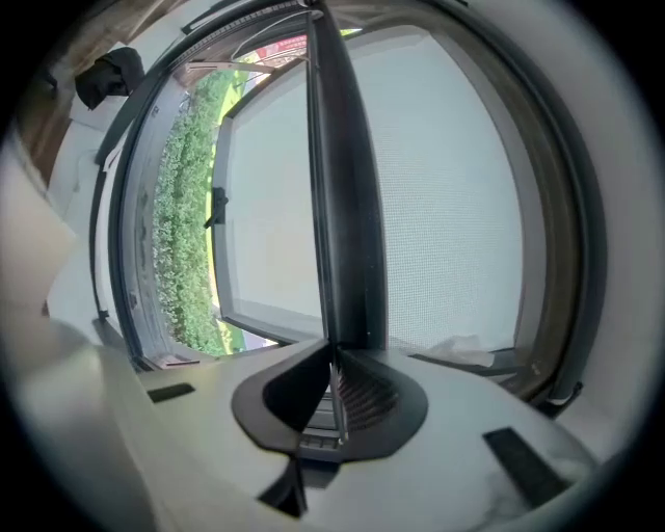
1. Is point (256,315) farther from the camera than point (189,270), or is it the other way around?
point (189,270)
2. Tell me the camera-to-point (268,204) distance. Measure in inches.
14.5
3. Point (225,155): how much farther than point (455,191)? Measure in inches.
9.6
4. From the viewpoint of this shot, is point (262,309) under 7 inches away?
No
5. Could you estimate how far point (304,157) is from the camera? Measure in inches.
12.2
